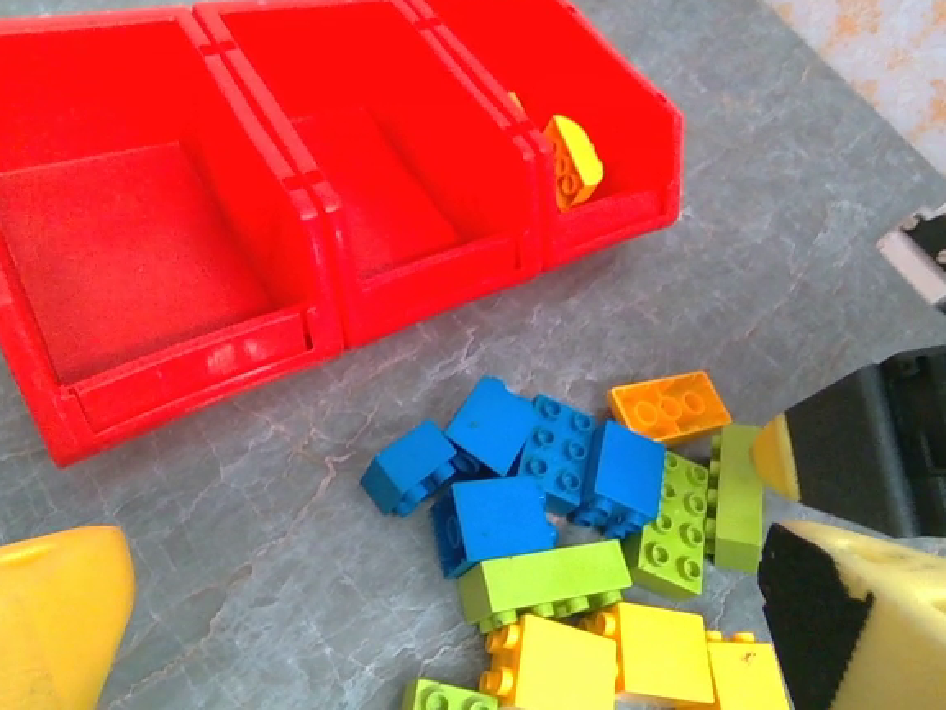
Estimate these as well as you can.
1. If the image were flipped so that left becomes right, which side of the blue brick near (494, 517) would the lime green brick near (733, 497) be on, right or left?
left
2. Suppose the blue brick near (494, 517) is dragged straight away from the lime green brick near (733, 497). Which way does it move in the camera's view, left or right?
left
